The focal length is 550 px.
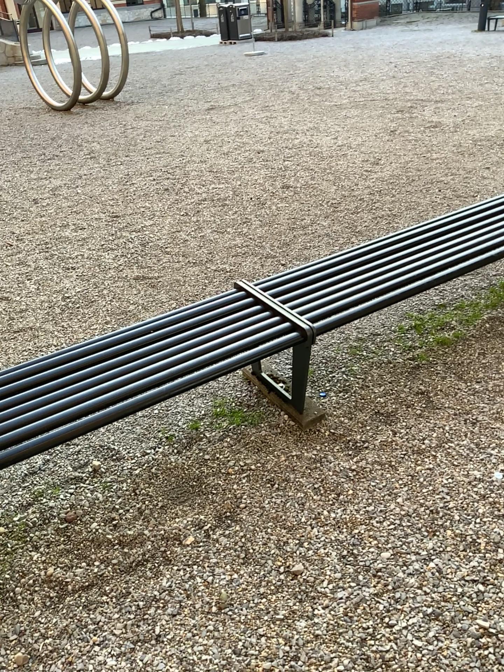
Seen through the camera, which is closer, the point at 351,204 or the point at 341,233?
the point at 341,233

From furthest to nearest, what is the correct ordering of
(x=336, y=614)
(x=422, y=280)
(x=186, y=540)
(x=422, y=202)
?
(x=422, y=202)
(x=422, y=280)
(x=186, y=540)
(x=336, y=614)

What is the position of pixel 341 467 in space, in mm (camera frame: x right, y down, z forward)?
(342, 524, 2098)

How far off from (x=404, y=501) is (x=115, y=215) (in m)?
3.70

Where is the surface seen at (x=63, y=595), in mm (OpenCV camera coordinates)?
(-580, 825, 1711)

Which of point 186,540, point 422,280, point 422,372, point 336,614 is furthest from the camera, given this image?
point 422,372

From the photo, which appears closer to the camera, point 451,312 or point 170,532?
point 170,532

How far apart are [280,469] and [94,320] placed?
5.48ft

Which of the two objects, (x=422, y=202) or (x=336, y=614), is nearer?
(x=336, y=614)

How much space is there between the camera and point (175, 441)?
7.58 feet

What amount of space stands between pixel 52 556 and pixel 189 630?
1.83 feet

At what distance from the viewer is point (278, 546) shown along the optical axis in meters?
1.81

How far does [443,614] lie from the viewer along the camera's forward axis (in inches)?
61.8

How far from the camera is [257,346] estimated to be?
206cm

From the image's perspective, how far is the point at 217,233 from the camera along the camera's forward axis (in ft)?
14.0

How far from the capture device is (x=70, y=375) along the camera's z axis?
1.94 metres

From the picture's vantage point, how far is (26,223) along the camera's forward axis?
4.80 metres

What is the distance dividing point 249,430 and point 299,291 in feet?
2.04

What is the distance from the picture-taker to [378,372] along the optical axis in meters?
2.61

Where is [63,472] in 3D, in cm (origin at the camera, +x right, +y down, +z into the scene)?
(-74, 57, 219)

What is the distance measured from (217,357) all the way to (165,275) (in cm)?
188

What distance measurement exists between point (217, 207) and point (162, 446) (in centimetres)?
291

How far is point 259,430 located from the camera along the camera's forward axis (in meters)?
2.33
